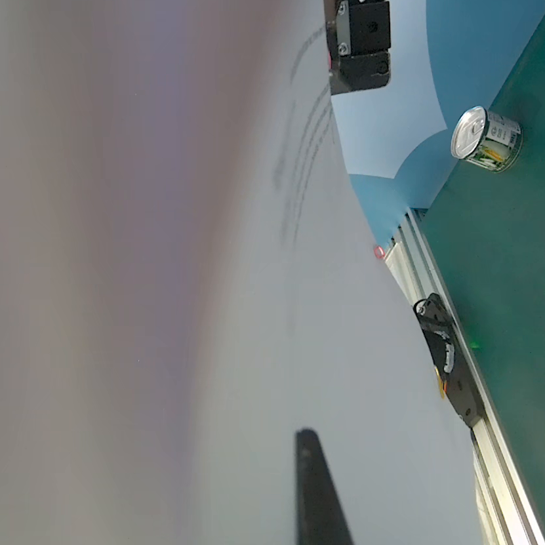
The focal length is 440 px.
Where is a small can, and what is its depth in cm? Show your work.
Location: (488, 134)
Endpoints: (456, 128), (519, 151)
Span in pixels = sqrt((519 - 456)^2 + (151 - 128)^2) = 67 px
Actual span ≈ 9.1 cm
Distance from the camera = focal length * actual span / span in pixels = 440 * 9.1 / 67 = 59.8 cm
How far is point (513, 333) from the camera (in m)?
0.533
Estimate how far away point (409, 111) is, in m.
0.791
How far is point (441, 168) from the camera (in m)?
0.818
